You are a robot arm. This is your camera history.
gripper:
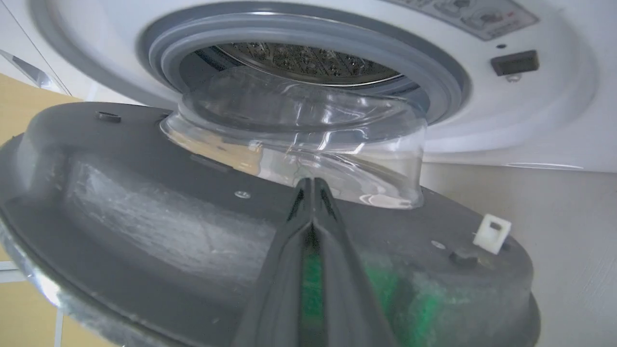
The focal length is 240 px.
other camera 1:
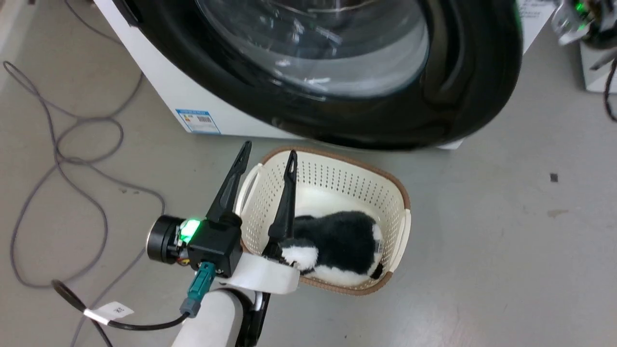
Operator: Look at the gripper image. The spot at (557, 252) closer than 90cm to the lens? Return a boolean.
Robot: True
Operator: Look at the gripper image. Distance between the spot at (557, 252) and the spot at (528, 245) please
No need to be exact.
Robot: 5cm.
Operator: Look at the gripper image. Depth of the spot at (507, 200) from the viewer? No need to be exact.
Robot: 51cm.
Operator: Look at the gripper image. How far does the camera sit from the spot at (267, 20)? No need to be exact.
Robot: 15cm.
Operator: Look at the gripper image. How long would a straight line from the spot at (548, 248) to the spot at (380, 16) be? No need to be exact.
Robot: 60cm.
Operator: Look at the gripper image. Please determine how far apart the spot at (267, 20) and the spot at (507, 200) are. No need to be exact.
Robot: 62cm.
